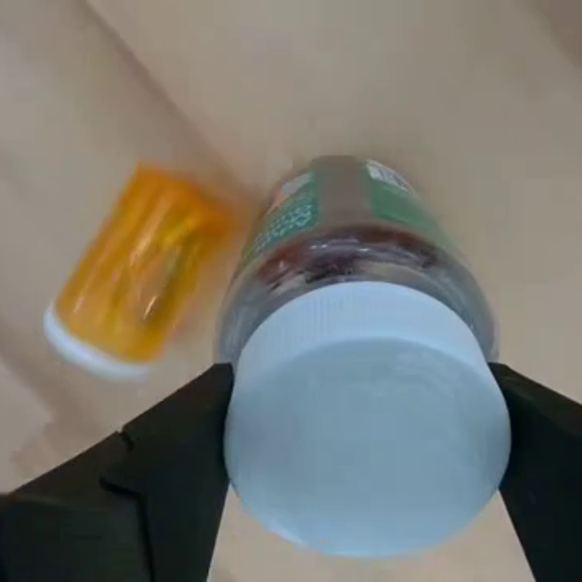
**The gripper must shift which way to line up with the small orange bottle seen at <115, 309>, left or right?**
left

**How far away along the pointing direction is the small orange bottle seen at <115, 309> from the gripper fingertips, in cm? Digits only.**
7

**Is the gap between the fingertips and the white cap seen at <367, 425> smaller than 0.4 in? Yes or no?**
No

